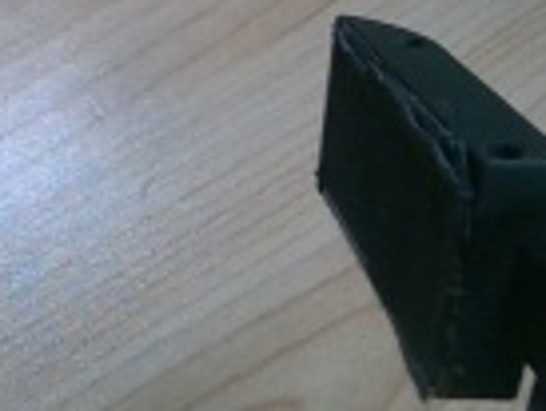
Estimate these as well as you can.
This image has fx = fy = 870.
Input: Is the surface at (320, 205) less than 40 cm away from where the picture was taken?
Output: Yes
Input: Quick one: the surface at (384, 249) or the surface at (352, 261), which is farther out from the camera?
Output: The surface at (352, 261)
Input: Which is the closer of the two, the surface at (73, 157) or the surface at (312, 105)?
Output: The surface at (73, 157)
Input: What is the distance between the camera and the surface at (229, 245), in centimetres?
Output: 14.9 cm
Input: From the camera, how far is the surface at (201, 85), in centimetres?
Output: 15.9 cm
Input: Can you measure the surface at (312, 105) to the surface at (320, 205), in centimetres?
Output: 2.0 cm
